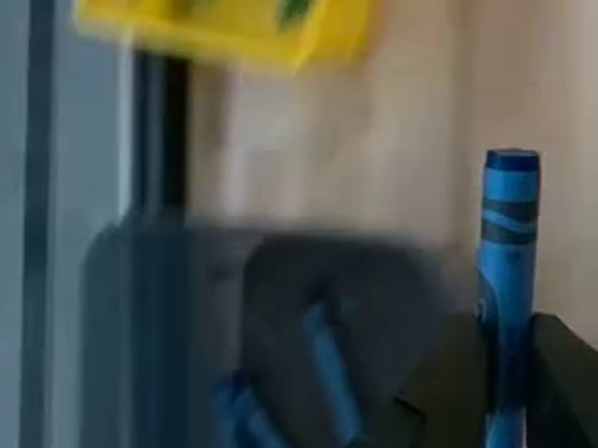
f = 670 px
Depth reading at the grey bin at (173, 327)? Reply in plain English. The grey bin at (173, 327) appears at a camera distance of 11.5 in.
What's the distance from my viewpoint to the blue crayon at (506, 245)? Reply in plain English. The estimated depth of the blue crayon at (506, 245) from the camera is 3.6 in.
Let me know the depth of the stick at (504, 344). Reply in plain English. The estimated depth of the stick at (504, 344) from the camera is 3.6 in.
